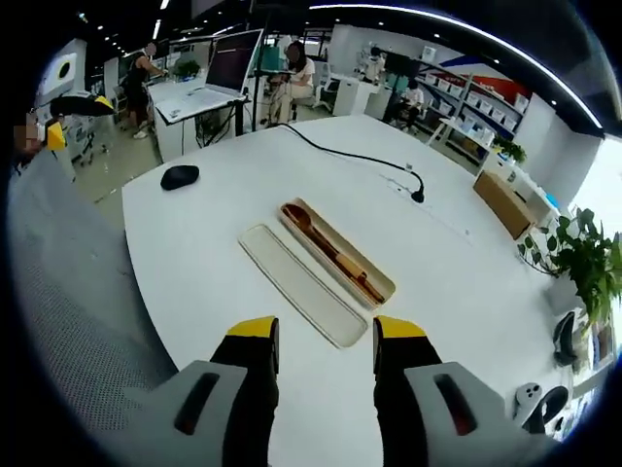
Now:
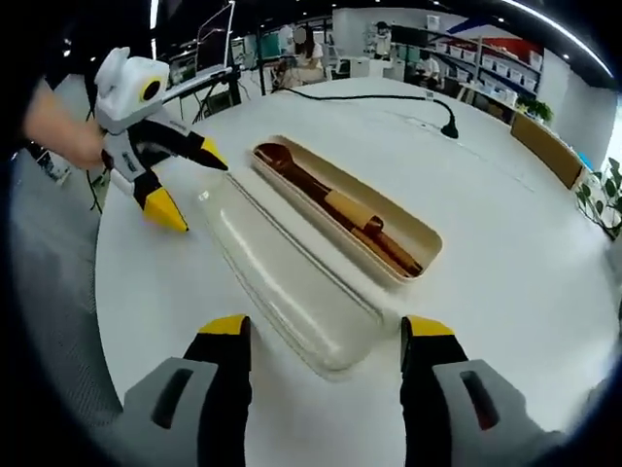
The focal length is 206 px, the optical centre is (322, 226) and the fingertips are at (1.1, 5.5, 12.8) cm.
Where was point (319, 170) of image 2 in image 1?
[331, 236]
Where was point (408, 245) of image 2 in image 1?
[379, 288]
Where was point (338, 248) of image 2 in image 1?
[343, 287]
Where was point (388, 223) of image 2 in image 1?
[369, 275]
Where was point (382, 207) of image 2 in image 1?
[367, 266]
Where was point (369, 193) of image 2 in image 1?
[361, 257]
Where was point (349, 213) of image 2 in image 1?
[349, 268]
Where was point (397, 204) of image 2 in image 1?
[375, 266]
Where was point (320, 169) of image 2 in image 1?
[331, 235]
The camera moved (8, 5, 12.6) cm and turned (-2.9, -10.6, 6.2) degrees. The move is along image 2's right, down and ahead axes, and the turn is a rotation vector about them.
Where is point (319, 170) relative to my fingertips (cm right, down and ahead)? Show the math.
Same point in image 1: (331, 236)
Lens distortion: small
Corrected for the turn = (331, 236) rotated by (2.9, 10.6, -6.2) degrees = (370, 223)
Shift in y = 223 - 170 = 53 px
Pixels from centre = 223 - 226 = -3 px
Depth = (focal length × move down - pixels from centre × move ahead) / shift = (206 × 5 - (-3) × 12.6) / 53 = (1030 - (-37.8)) / 53 = 1067.8 / 53 = 20.1 cm
Right of the camera = (x - centre x) × depth / focal length = (319 - 322) × 20.1 / 206 = -0.3 cm
Down from the camera = (y - centre y) × depth / focal length = (170 - 226) × 20.1 / 206 = -5.5 cm
From the fingertips = (right, down, depth) - fingertips = (-0.3, -5.5, 20.1) - (1.1, 5.5, 12.8) = (-1.4, -11.0, 7.3) cm
Between the fingers? no
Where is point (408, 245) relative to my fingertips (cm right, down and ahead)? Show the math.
Same point in image 1: (379, 288)
Lens distortion: too large to triangulate
Depth ≈ 14.3 cm
Right of the camera ≈ 6.4 cm
Down from the camera ≈ 1.4 cm
From the fingertips = (right, down, depth) - fingertips = (6.4, 1.4, 14.3) - (1.1, 5.5, 12.8) = (5.3, -4.1, 1.5) cm
Between the fingers? no
